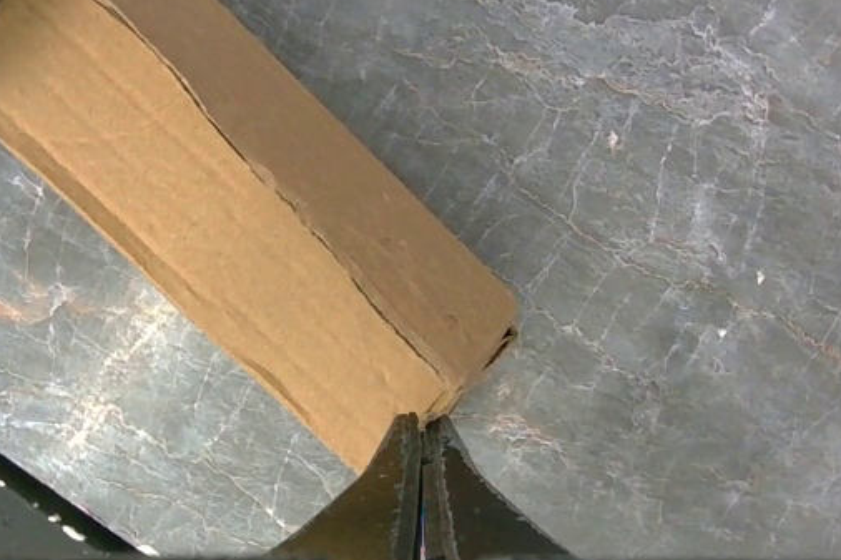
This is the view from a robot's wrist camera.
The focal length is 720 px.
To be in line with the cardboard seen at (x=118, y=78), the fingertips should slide 7.1 cm left.
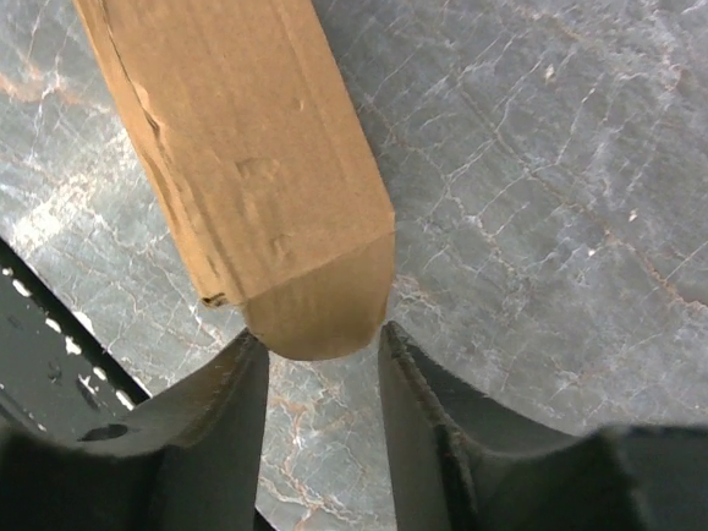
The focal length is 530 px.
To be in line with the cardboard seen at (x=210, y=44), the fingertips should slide 2.5 cm left.
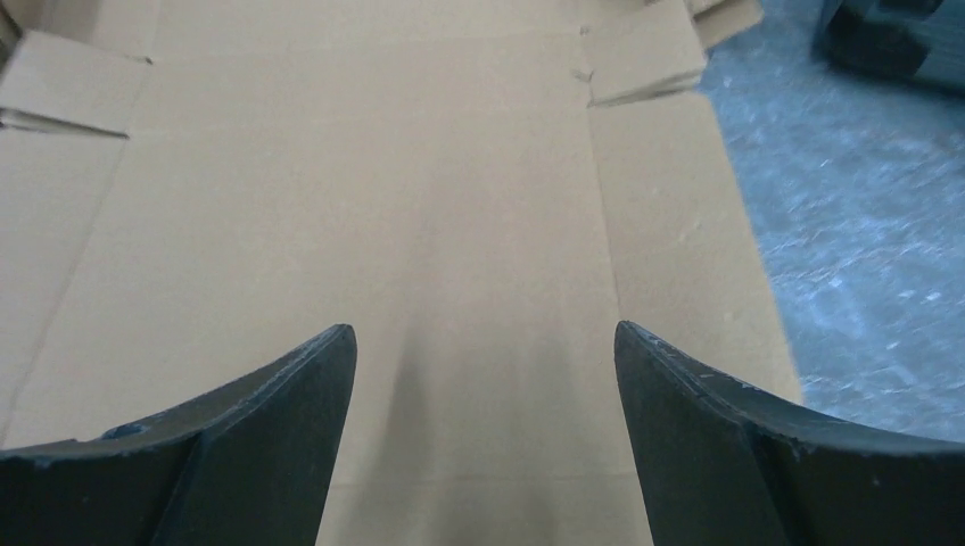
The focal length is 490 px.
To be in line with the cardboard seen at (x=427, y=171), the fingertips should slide 2.9 cm left.
